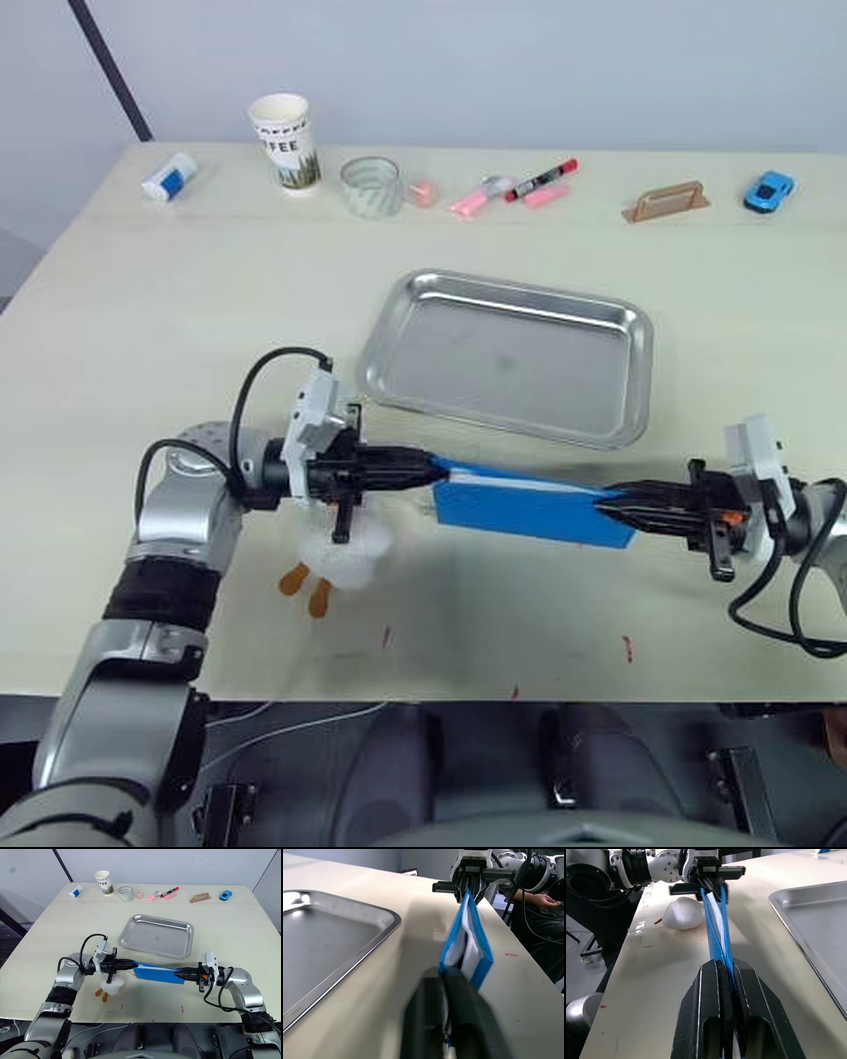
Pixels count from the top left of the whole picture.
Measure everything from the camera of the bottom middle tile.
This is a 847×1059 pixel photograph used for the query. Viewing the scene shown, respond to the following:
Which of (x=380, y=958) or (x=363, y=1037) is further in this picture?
(x=380, y=958)

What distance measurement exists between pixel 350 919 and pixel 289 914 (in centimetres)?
9.8

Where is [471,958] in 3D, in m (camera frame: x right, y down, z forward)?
(0.029, 0.004, 0.106)

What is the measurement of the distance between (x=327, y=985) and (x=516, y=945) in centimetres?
28.9

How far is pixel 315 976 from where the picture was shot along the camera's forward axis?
0.577 feet

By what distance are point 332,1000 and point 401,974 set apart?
72mm

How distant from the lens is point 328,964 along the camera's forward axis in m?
0.19

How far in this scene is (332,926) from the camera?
0.27 m

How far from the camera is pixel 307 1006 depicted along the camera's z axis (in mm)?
124

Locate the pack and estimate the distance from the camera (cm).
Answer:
(469, 943), 11.1 cm

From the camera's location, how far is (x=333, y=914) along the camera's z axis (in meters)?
0.30

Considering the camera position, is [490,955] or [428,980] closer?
[428,980]

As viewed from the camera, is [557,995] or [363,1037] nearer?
[363,1037]

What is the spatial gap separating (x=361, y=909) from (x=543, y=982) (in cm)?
29.0

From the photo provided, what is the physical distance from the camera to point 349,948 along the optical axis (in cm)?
22.4

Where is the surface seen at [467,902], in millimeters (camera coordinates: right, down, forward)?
(39, -46, 157)

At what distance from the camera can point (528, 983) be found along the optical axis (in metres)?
0.22

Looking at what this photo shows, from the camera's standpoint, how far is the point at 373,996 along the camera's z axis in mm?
164
